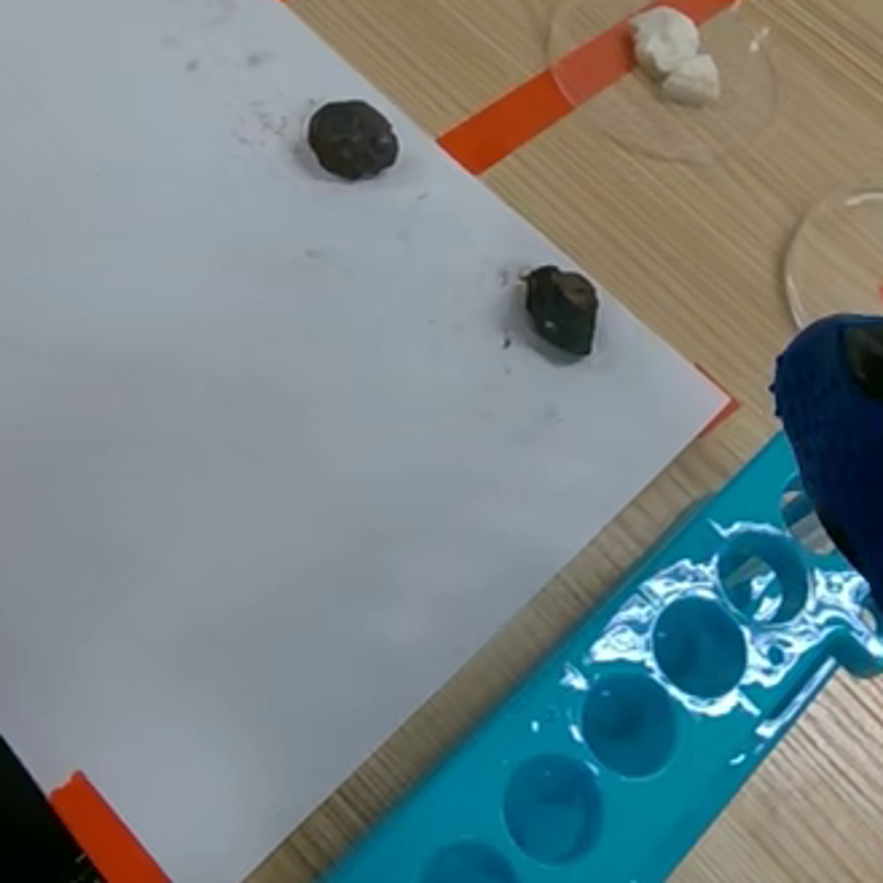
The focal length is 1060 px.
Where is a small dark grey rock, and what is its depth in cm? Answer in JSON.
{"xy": [352, 140], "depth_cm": 34.5}
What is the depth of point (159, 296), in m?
0.32
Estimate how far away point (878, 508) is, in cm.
9.9
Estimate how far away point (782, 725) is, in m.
0.25
